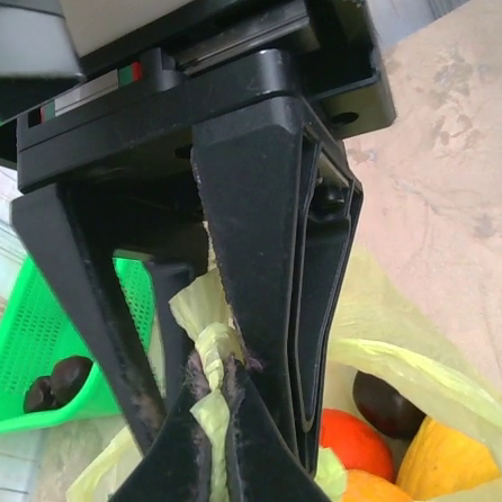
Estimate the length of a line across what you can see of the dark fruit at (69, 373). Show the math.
True span ≈ 5.7 cm
Edges: (56, 399), (78, 356)
Span in pixels = √((78 - 56)² + (399 - 356)²) = 48 px
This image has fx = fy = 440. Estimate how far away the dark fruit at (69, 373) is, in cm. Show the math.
Depth = focal length × true span / span in pixels = 440 × 5.7 / 48 = 52.2 cm
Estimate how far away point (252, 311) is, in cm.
8.5
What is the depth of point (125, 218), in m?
0.113
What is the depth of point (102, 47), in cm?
9.5
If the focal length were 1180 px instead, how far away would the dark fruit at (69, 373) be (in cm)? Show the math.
Depth = focal length × true span / span in pixels = 1180 × 5.7 / 48 = 140.1 cm
